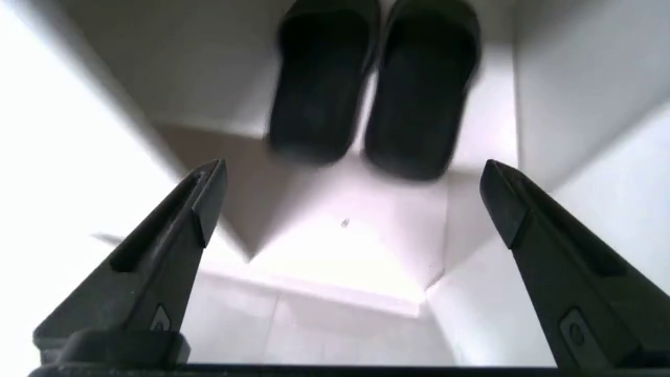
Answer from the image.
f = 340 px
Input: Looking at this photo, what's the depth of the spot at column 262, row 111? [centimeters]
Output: around 28.2 cm
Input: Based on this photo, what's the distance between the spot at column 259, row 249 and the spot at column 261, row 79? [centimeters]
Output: around 22.6 cm
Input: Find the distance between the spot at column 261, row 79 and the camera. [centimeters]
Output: around 29.5 cm
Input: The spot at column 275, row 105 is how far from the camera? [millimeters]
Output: around 283 mm
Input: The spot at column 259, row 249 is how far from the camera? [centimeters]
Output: around 43.7 cm
